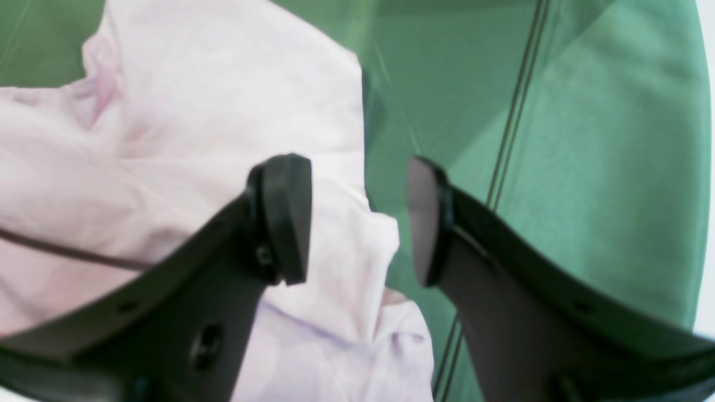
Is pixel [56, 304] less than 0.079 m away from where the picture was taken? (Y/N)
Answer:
N
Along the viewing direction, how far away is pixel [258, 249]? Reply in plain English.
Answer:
It's about 0.088 m away.
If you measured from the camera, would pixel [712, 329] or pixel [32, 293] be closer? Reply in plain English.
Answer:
Pixel [32, 293] is closer to the camera.
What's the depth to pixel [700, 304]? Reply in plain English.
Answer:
I'd estimate 0.228 m.
